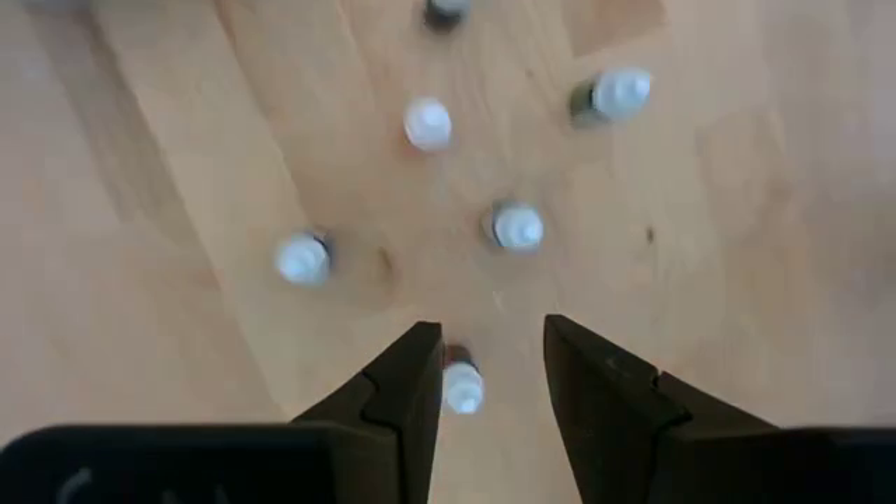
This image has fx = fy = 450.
### I want to touch the bottles at column 517, row 228. How should I move, in my own frame? In mm, please. A rough figure will do. Spell it out.
right by sixteen millimetres / up by two millimetres / forward by seventy-five millimetres

